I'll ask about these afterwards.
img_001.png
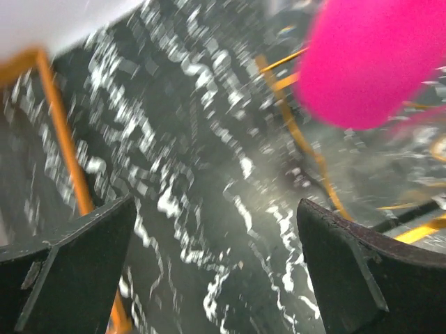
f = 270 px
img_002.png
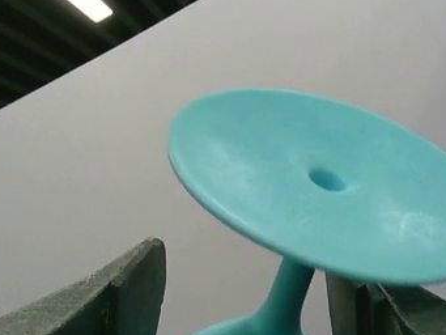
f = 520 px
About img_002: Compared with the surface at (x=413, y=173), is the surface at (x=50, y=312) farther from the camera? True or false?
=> false
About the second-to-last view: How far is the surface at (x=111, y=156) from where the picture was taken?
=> The camera is separated from the surface at (x=111, y=156) by 43.0 centimetres.
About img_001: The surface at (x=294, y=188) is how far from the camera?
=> The surface at (x=294, y=188) appears at a camera distance of 37.1 centimetres.
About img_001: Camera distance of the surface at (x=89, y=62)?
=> The surface at (x=89, y=62) lies at roughly 47.9 centimetres from the camera.
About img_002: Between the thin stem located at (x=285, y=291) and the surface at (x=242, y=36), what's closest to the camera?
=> Of the thin stem located at (x=285, y=291) and the surface at (x=242, y=36), the one in front from the camera's view is the thin stem located at (x=285, y=291).
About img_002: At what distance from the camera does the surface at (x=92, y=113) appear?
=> Relative to the camera, the surface at (x=92, y=113) sits at a depth of 72.9 centimetres.
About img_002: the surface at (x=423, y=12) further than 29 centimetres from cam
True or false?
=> true
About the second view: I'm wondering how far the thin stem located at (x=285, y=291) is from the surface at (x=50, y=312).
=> The straight-line distance between the surface at (x=50, y=312) and the thin stem located at (x=285, y=291) is 6.2 centimetres.
